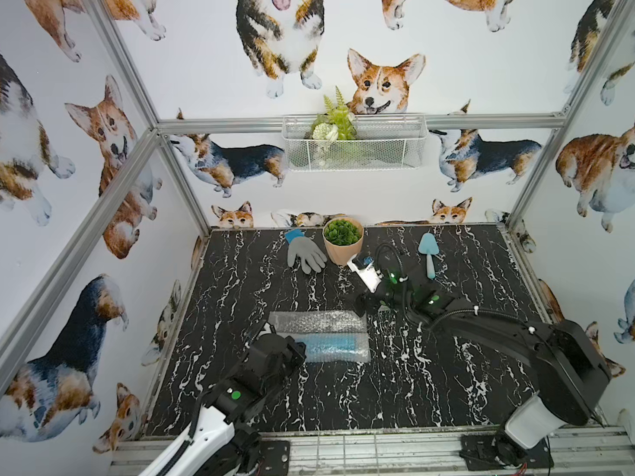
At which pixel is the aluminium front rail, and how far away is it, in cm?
(606, 451), 77.2 cm
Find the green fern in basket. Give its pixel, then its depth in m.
(336, 122), 0.837 m
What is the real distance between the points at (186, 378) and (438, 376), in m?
0.685
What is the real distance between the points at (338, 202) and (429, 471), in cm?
86.6
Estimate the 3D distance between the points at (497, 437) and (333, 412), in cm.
37.9
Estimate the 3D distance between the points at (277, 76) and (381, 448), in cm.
98.3
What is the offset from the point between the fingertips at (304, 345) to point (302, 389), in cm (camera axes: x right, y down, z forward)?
-1.1, 12.8, 3.9
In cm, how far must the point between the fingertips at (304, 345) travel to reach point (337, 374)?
14.3
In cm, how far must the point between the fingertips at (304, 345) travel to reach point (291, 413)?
17.5
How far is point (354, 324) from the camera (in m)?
0.961
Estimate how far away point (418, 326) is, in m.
0.637
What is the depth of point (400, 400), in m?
0.840
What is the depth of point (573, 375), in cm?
45.2
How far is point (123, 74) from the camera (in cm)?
81.0
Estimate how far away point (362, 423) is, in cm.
80.5
